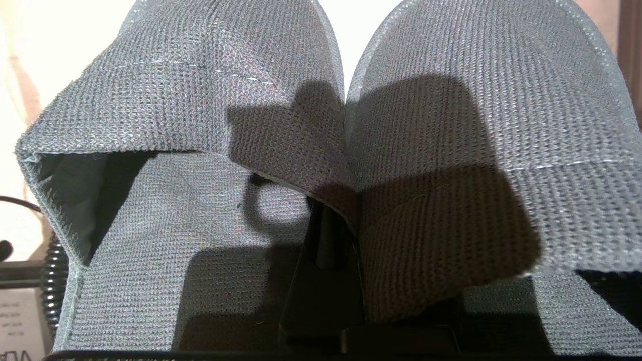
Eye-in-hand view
<question>What distance is pixel (91,41) from the camera at (centimeters)? Format: JSON</question>
<answer>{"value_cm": 50.0}</answer>
<question>What distance is pixel (22,20) from the camera at (centimeters)? Format: JSON</question>
<answer>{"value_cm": 49.5}</answer>
<question>What distance is pixel (73,54) from the camera at (centimeters)? Format: JSON</question>
<answer>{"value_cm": 50.3}</answer>
